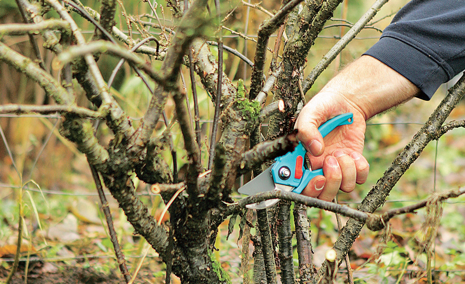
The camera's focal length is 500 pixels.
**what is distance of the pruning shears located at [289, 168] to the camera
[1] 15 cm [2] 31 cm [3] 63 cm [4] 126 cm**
[3] 63 cm

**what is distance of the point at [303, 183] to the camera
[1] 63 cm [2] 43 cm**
[1] 63 cm

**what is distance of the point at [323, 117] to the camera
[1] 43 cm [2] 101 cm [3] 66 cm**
[3] 66 cm

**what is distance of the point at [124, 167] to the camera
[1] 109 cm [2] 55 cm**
[2] 55 cm

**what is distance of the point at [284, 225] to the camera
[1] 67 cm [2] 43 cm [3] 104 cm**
[1] 67 cm

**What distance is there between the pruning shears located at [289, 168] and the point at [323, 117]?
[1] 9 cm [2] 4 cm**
[1] 9 cm

